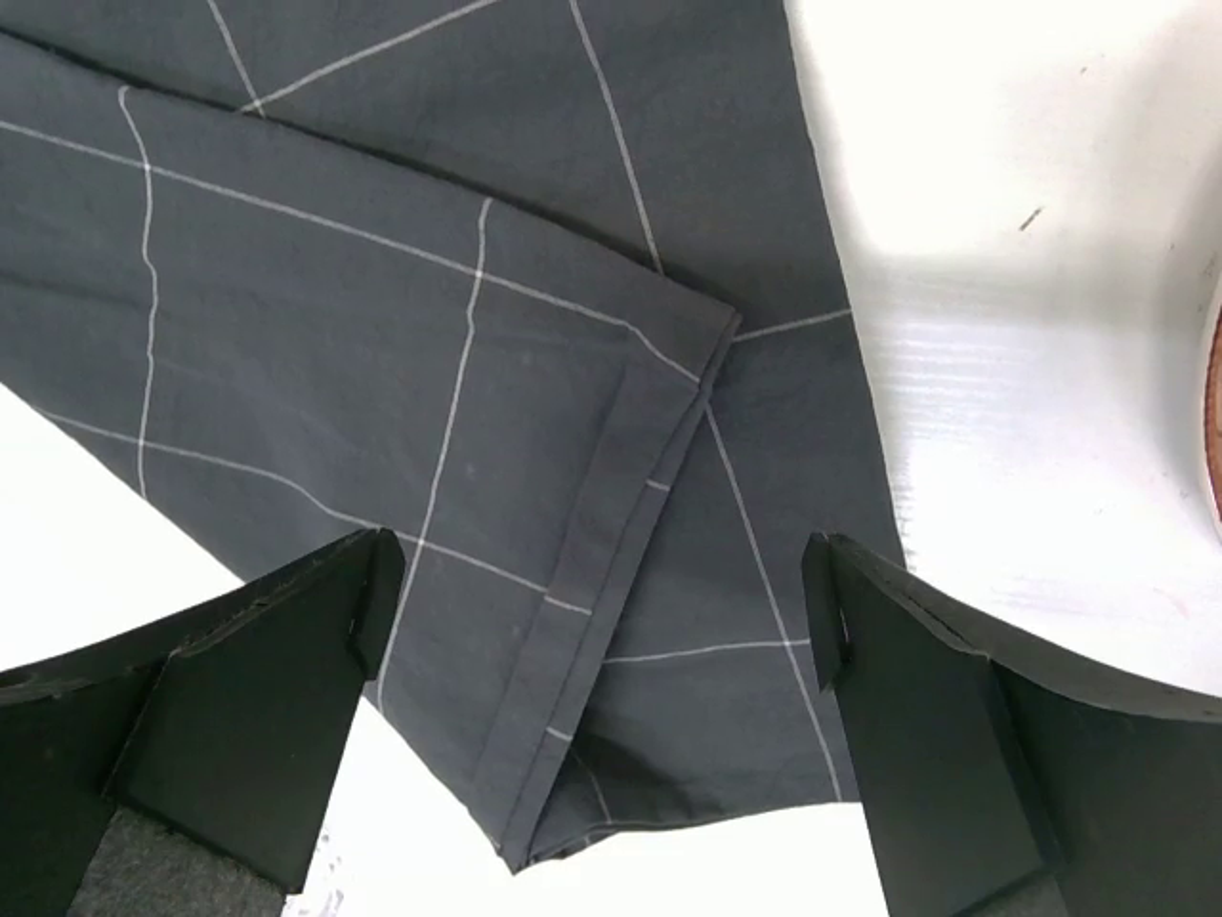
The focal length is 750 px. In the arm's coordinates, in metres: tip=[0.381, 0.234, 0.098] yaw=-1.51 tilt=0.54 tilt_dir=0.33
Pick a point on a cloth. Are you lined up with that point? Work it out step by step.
Cloth: pixel (256, 342)
Going straight down, the gripper lands at: (646, 438)
Offset right in the picture ≈ -0.117 m
Offset up in the picture ≈ 0.023 m
Picture right, in the arm's axes = (cos(yaw), sin(yaw)) = (cos(-1.51), sin(-1.51)) = (0.061, -0.998)
Picture up, in the arm's axes = (-sin(yaw), cos(yaw)) = (0.998, 0.061)
Move = offset right × picture right + offset up × picture up = -0.117 × (0.061, -0.998) + 0.023 × (0.998, 0.061) = (0.016, 0.118) m
Goal = tip + move = (0.381, 0.234) + (0.016, 0.118) = (0.397, 0.352) m
Distance to move = √(0.016² + 0.118²) = 0.119 m
Lined up (within 0.02 m)? 0.119 ≥ 0.02, so no
